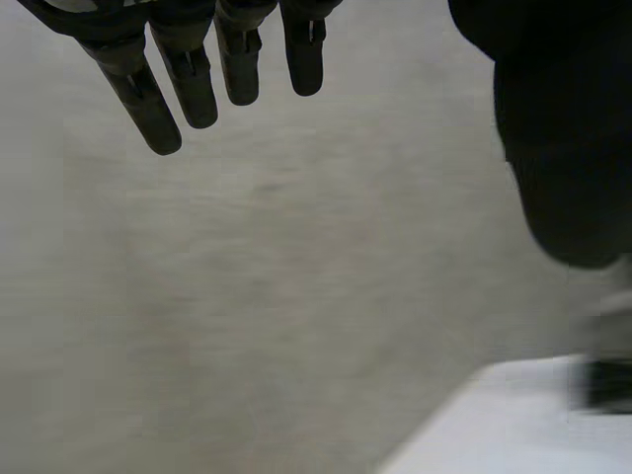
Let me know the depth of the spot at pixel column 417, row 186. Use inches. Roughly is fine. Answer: Roughly 41 inches.
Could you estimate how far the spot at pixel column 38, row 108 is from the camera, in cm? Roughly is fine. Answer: Roughly 61 centimeters.
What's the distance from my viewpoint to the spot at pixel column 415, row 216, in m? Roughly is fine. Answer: Roughly 0.99 meters.
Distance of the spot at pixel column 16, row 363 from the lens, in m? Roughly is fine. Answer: Roughly 0.50 meters.
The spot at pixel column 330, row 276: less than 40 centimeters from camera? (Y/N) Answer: N.
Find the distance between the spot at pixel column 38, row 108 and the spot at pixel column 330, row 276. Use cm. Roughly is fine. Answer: Roughly 58 centimeters.
